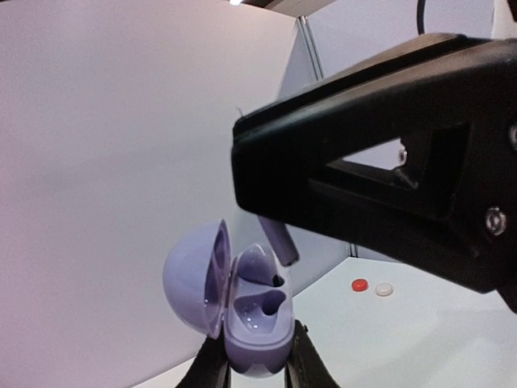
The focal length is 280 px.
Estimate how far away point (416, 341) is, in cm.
45.7
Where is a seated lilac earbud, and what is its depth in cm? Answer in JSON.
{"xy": [257, 268], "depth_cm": 8.9}
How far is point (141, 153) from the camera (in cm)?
55.9
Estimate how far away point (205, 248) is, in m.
0.079
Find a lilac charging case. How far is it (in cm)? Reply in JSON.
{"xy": [207, 294], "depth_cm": 6.8}
